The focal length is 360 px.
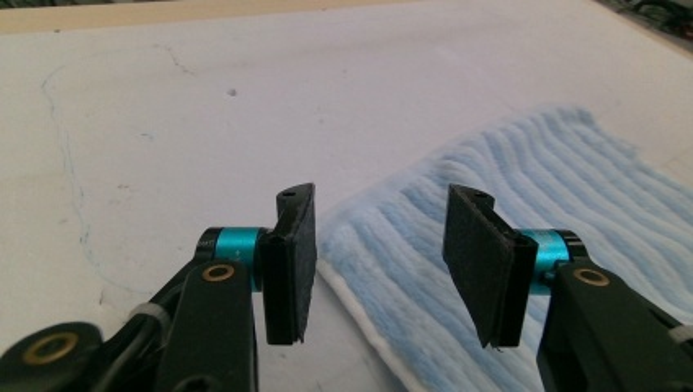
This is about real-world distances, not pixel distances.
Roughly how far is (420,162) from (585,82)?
0.759ft

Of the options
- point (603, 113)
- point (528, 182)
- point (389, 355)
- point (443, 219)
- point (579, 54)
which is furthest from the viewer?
point (579, 54)

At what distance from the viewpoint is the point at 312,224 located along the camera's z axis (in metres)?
0.099

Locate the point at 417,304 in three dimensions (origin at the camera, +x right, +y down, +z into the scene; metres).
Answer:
(0.031, 0.047, 0.154)

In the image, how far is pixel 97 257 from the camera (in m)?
0.140

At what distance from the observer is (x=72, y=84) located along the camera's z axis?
199 millimetres

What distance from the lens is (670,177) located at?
256 millimetres

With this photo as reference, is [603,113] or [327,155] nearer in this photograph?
[327,155]

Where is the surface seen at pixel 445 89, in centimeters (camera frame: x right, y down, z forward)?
(7.6, -8.2, 27.2)

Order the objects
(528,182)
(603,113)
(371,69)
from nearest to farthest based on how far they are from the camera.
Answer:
1. (528,182)
2. (371,69)
3. (603,113)

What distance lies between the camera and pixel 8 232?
140 millimetres

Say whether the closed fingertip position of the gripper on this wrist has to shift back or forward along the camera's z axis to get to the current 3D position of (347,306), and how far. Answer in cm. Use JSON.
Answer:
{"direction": "forward", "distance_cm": 3.4}

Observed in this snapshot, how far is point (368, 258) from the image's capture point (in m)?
0.164

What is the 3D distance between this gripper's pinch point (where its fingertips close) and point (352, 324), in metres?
0.054

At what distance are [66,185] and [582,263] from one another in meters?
0.195

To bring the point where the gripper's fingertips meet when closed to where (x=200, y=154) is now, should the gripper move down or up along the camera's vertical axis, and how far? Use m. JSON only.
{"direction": "up", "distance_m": 0.029}

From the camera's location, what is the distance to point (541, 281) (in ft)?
0.249

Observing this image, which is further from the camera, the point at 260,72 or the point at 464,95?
the point at 464,95

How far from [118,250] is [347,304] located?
9.6 cm

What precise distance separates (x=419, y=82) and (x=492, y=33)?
15.0 cm

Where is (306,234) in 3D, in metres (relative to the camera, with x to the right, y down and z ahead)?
(-0.010, 0.010, 0.089)

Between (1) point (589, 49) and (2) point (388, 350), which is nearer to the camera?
(2) point (388, 350)

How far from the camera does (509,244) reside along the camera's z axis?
0.073 meters

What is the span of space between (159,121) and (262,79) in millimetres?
73

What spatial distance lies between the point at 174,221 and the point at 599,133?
12.04 inches

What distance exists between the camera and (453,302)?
0.516 ft

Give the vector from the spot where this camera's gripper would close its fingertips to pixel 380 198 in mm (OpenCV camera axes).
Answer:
(8, -6, 75)
